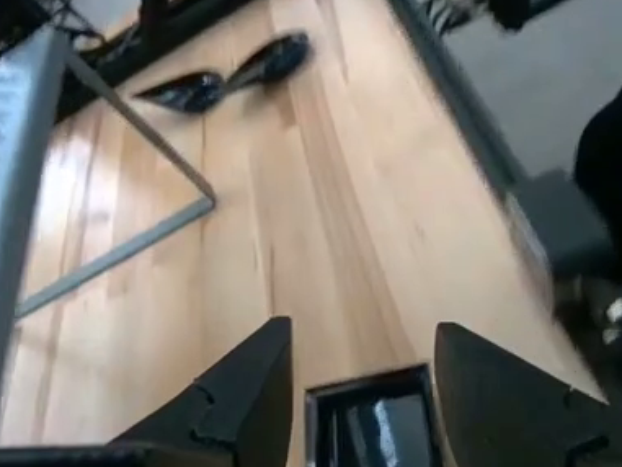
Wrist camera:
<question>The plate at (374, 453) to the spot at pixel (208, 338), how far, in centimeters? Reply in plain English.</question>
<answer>They're about 13.1 centimeters apart.</answer>
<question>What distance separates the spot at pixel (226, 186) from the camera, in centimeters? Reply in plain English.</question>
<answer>The spot at pixel (226, 186) sits about 39.0 centimeters away.</answer>
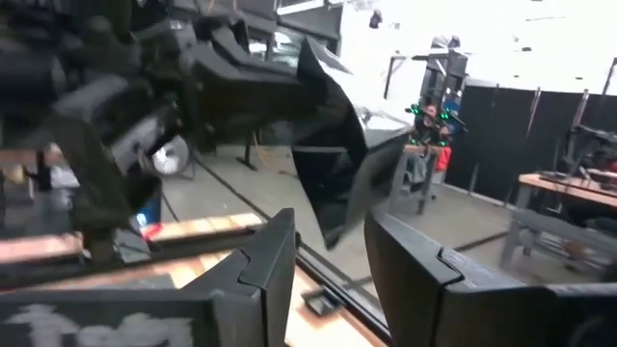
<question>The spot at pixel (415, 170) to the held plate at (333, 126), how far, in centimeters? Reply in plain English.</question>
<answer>They're about 374.8 centimeters apart.</answer>
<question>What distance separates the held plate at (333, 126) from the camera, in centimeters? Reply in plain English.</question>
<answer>The held plate at (333, 126) sits about 16.2 centimeters away.</answer>
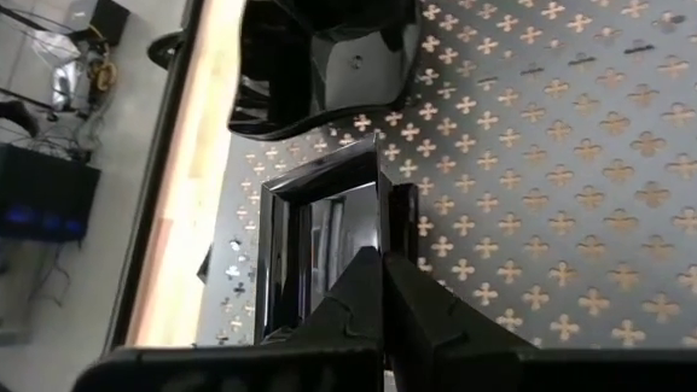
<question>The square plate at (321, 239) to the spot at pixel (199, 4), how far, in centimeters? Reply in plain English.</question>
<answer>They're about 57.7 centimeters apart.</answer>
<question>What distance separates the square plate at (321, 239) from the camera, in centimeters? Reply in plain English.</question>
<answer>The square plate at (321, 239) sits about 15.4 centimeters away.</answer>
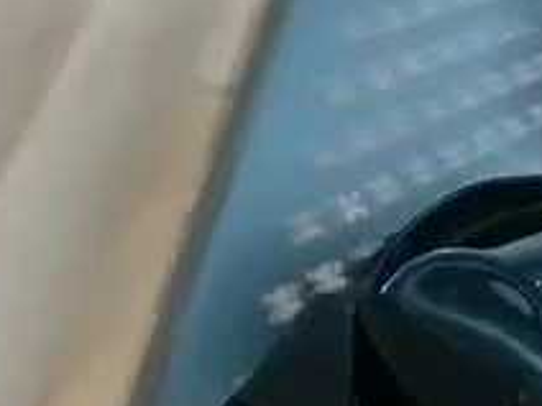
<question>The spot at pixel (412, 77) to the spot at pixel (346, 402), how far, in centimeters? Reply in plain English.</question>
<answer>They're about 12.0 centimeters apart.</answer>
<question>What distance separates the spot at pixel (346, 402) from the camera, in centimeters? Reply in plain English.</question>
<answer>The spot at pixel (346, 402) sits about 7.5 centimeters away.</answer>
